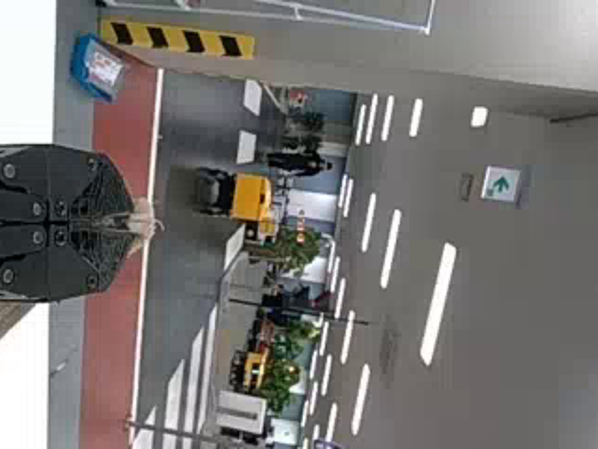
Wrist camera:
<question>Quick one: depth of the surface at (x=197, y=393)? Roughly is fine.</question>
<answer>5.8 m</answer>
<question>Camera-to-surface at (x=425, y=208) range? Roughly is fine.</question>
<answer>5.2 m</answer>
<question>How far from the camera would you say the surface at (x=557, y=184) is? Roughly is fine.</question>
<answer>2.6 m</answer>
<question>At what distance from the camera does the surface at (x=182, y=146) appear? Roughly is fine.</question>
<answer>3.7 m</answer>
<question>How far into the scene is the surface at (x=464, y=238), counting from the camera? Roughly is fine.</question>
<answer>3.9 m</answer>
<question>Distance from camera to the surface at (x=456, y=229): does it exceed 3 m? (yes/no)</question>
<answer>Yes</answer>
<question>Tell me the distance between the surface at (x=456, y=229) and the surface at (x=464, y=238). Roughly is fine.</question>
<answer>0.2 m</answer>
